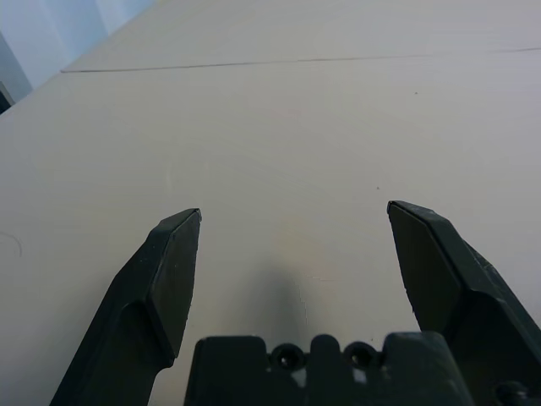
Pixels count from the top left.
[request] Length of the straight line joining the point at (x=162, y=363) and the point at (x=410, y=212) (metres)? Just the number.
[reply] 0.086
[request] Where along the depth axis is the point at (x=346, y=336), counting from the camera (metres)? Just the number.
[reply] 0.151
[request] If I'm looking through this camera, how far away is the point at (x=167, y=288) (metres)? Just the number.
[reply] 0.088
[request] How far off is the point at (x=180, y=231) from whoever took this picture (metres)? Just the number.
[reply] 0.104
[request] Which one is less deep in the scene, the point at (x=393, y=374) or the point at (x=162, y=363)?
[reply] point at (x=393, y=374)
